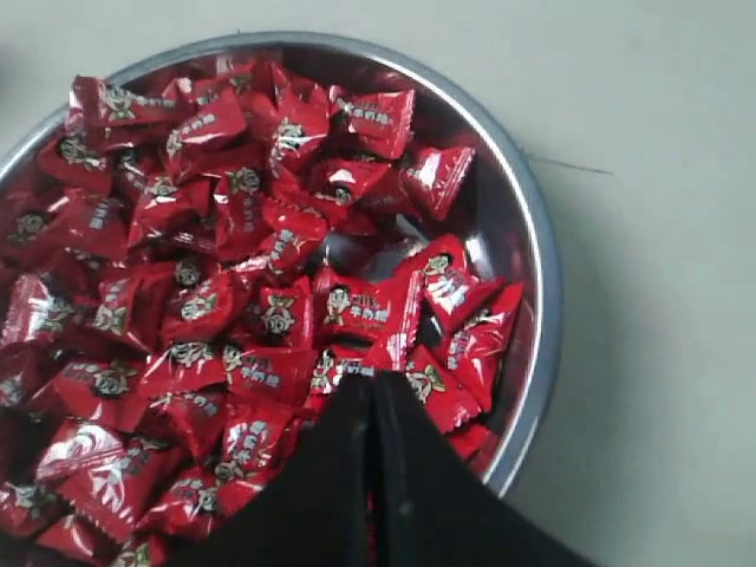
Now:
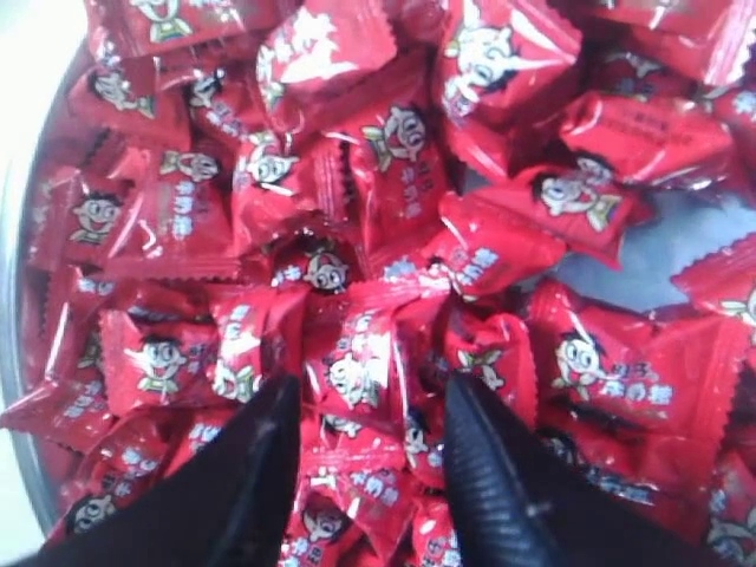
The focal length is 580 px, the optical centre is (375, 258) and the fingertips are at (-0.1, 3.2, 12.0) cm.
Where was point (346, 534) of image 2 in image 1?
[171, 453]
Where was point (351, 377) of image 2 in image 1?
[196, 308]
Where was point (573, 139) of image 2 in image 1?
[332, 179]
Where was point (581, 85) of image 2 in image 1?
[334, 156]
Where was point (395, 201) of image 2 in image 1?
[238, 217]
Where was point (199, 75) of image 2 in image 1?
[130, 145]
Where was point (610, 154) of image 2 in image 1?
[349, 183]
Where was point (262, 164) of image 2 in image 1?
[160, 188]
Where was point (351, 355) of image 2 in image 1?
[198, 296]
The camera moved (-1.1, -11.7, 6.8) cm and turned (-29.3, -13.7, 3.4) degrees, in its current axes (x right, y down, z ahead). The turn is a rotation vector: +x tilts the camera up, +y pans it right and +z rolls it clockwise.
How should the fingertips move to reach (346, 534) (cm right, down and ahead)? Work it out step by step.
In image 1: (171, 453)
Lens distortion: small
Corrected for the turn = (171, 453) rotated by (29.3, 13.7, -3.4) degrees = (327, 152)
Disparity in y = 152 - 534 = -382 px
Pixels from centre = 152 - 258 = -106 px
Depth = (focal length * move down - pixels from centre * move ahead) / disparity = (580 * (-11.7) - (-106) * 6.8) / (-382) = (-6786 - (-720.8)) / (-382) = -6065.2 / (-382) = 15.9 cm
Right of the camera = (x - centre x) * depth / focal length = (346 - 375) * 15.9 / 580 = -0.8 cm
Down from the camera = (y - centre y) * depth / focal length = (534 - 258) * 15.9 / 580 = 7.6 cm
From the fingertips = (right, down, depth) - fingertips = (-0.8, 7.6, 15.9) - (-0.1, 3.2, 12.0) = (-0.7, 4.4, 3.9) cm
Between the fingers? no
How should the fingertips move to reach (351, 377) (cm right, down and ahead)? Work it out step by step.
In image 1: (196, 308)
Lens distortion: small
Corrected for the turn = (196, 308) rotated by (29.3, 13.7, -3.4) degrees = (328, 6)
Disparity in y = 6 - 377 = -371 px
Pixels from centre = 6 - 258 = -252 px
Depth = (focal length * move down - pixels from centre * move ahead) / disparity = (580 * (-11.7) - (-252) * 6.8) / (-371) = (-6786 - (-1713.6)) / (-371) = -5072.4 / (-371) = 13.7 cm
Right of the camera = (x - centre x) * depth / focal length = (351 - 375) * 13.7 / 580 = -0.6 cm
Down from the camera = (y - centre y) * depth / focal length = (377 - 258) * 13.7 / 580 = 2.8 cm
From the fingertips = (right, down, depth) - fingertips = (-0.6, 2.8, 13.7) - (-0.1, 3.2, 12.0) = (-0.5, -0.4, 1.7) cm
Between the fingers? no
